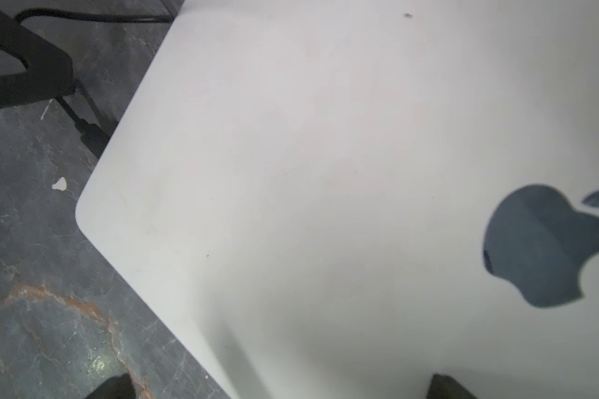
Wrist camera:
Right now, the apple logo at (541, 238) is 87 mm from the gripper tips.
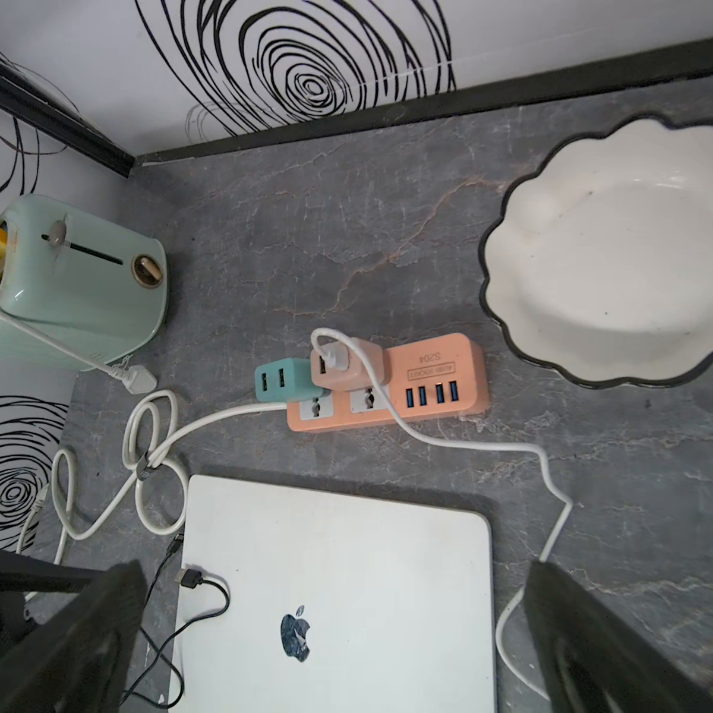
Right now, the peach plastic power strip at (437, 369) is 195 mm from the gripper tips.
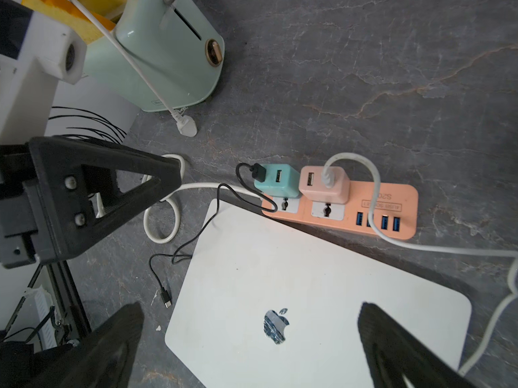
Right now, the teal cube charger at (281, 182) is 145 mm from the gripper tips.
